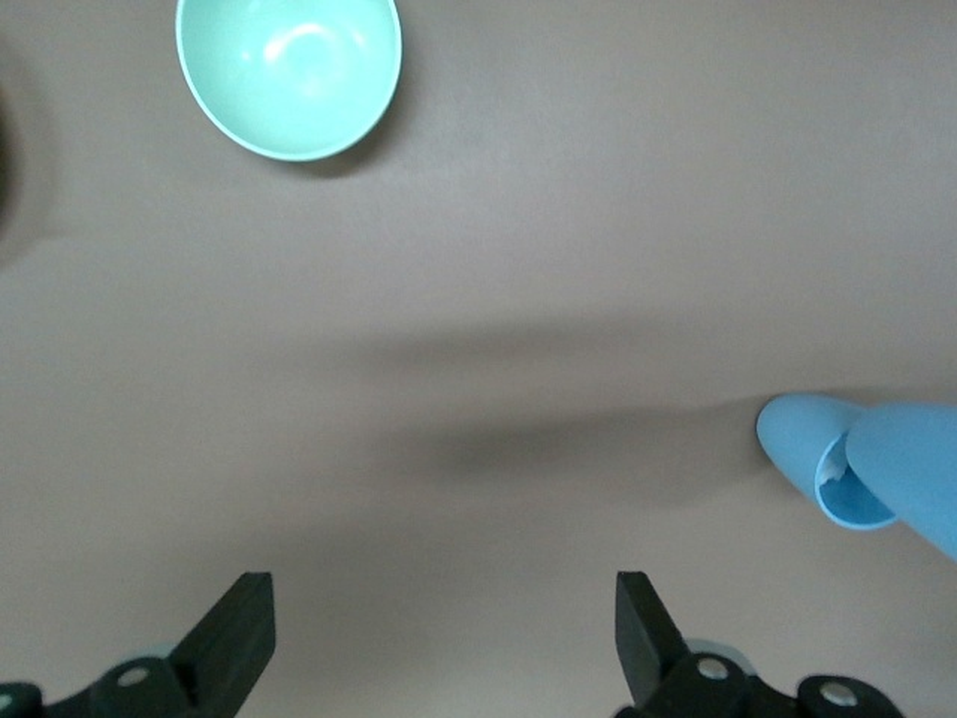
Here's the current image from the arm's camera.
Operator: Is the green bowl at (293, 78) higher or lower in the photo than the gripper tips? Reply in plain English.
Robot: In the photo, the green bowl at (293, 78) appears higher than the gripper tips.
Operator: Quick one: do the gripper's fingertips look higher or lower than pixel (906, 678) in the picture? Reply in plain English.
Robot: In the picture, the gripper's fingertips appear higher than pixel (906, 678).
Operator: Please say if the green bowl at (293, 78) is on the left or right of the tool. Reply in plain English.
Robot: Left, judging by the image.
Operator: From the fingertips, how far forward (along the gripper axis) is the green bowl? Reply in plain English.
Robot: It's 24.6 centimetres.
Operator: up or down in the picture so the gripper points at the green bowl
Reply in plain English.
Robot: Needs to go up.
